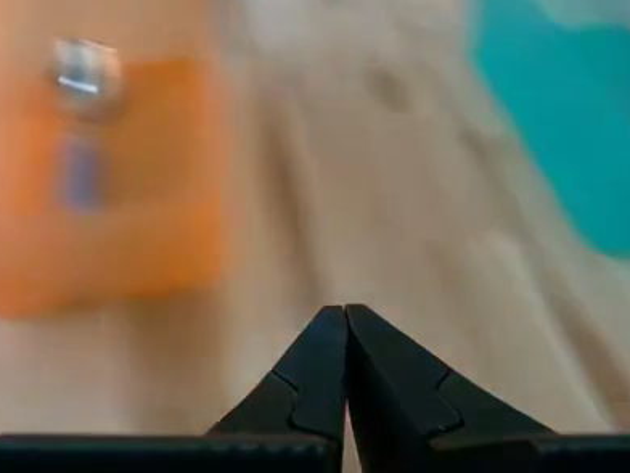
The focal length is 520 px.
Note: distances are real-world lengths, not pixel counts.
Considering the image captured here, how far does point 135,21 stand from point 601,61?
0.905 feet

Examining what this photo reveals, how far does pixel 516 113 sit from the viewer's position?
28.7 cm

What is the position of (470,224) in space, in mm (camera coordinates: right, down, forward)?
(72, -6, 245)

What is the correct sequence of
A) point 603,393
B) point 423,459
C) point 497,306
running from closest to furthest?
point 423,459 → point 603,393 → point 497,306

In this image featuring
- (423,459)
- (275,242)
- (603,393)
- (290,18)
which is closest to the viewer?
(423,459)

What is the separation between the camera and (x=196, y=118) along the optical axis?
0.946 feet

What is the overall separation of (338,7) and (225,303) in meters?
0.229

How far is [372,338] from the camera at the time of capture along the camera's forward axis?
8.7cm

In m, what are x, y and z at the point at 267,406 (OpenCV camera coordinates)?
(-0.006, 0.021, 0.063)

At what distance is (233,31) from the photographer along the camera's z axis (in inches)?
13.25

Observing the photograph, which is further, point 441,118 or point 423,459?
point 441,118

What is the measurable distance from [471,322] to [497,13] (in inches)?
8.90

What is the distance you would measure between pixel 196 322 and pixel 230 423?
0.163 metres

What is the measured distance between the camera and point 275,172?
26.5 centimetres

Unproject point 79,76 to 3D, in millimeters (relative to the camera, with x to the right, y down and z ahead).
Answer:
(-131, -89, 286)

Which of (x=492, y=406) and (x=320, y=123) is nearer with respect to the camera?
(x=492, y=406)

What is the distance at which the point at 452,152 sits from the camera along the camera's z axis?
10.66 inches

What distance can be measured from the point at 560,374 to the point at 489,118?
0.144 m

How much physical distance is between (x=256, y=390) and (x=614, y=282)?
0.209 metres

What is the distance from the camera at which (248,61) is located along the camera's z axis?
31.8cm

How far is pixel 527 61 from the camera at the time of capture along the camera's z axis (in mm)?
312

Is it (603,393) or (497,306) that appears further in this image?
(497,306)

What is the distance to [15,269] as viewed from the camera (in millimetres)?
233
